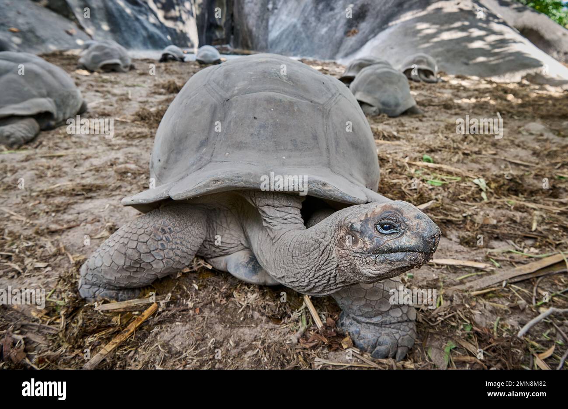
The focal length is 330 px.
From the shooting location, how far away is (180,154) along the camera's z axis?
1.72 metres

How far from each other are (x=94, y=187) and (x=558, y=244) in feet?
12.0

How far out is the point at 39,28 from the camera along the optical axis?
31.1 ft

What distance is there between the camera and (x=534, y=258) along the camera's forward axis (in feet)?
6.93

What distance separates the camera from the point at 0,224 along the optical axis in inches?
96.8

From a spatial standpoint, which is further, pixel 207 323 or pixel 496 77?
pixel 496 77

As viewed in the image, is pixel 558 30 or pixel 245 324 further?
pixel 558 30

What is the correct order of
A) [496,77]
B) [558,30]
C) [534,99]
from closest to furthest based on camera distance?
[534,99] < [496,77] < [558,30]

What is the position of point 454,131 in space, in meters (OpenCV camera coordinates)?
(2.41, -1.04, 4.70)

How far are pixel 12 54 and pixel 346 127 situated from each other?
198 inches

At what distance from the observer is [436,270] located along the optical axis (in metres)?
2.01

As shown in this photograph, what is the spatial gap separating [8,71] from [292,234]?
483cm

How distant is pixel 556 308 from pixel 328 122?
151cm

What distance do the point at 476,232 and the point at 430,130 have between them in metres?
2.79

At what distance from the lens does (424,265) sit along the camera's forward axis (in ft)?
6.83

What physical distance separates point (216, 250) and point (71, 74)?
7.62 m

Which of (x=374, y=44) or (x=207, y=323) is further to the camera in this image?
(x=374, y=44)

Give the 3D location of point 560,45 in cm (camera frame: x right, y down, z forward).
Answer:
(1125, -646, 1350)

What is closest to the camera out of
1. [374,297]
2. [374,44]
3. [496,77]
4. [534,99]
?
[374,297]

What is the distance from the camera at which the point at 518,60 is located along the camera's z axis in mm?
8805

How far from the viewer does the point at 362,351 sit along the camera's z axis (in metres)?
1.52

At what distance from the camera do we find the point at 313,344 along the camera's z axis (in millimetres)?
1535

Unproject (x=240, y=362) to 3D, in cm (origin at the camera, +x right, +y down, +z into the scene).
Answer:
(-19, 70, 147)
